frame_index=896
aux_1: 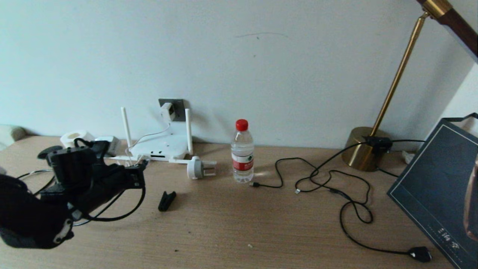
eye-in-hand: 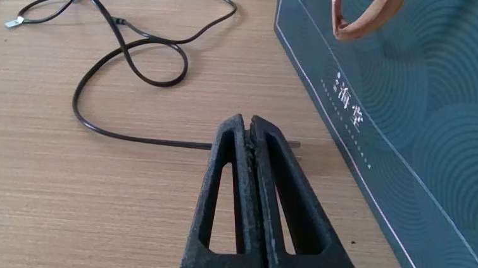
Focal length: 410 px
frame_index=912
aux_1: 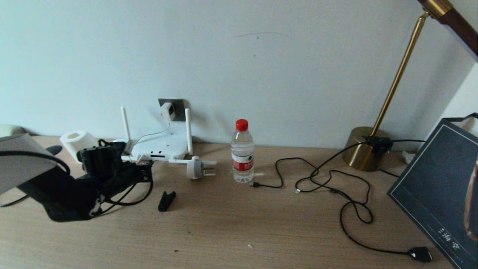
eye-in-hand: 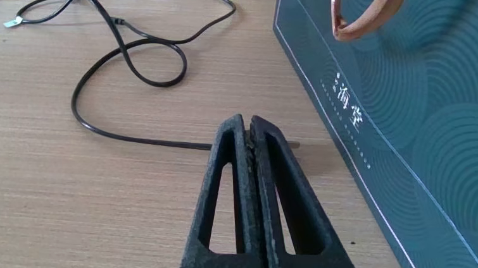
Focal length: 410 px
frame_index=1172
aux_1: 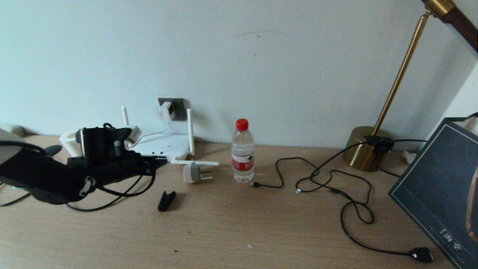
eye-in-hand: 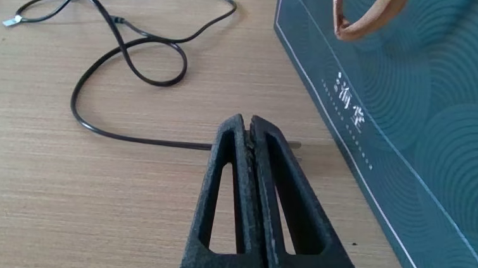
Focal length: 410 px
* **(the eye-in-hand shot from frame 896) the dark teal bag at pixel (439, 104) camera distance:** 20.4 cm.
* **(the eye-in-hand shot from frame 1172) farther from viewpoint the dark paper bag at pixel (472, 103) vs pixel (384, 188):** Pixel (384, 188).
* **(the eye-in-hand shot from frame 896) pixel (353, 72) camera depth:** 28.8 cm.
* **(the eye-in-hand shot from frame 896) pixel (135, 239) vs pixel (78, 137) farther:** Pixel (78, 137).
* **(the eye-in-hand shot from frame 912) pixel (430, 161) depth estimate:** 21.8 cm.
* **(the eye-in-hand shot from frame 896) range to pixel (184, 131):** 32.8 cm.
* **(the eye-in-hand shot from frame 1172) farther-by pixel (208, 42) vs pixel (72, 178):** 12.5 cm.
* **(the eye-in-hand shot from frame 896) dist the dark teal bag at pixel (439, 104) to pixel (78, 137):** 25.2 cm.
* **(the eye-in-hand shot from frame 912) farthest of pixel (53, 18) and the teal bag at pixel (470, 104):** Pixel (53, 18).
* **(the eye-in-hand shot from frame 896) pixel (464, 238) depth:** 20.2 cm.
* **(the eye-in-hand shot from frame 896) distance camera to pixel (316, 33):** 33.4 cm.
